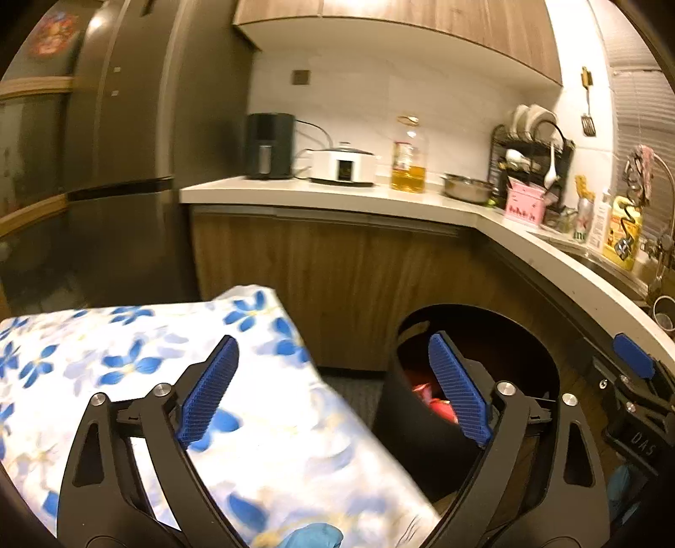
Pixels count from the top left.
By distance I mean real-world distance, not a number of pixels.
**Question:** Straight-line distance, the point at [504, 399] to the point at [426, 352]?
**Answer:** roughly 322 mm

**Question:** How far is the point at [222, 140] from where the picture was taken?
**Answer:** roughly 939 mm

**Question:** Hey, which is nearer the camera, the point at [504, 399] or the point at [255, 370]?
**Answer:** the point at [504, 399]

